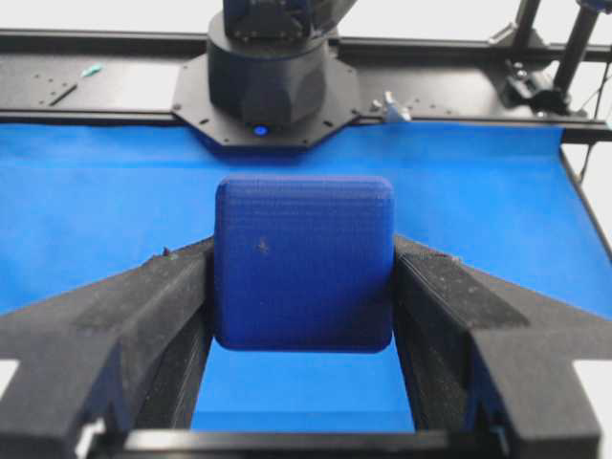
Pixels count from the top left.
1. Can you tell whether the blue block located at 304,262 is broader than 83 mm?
No.
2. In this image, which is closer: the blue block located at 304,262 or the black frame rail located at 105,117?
blue block
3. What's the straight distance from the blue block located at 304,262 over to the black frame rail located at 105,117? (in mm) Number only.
540
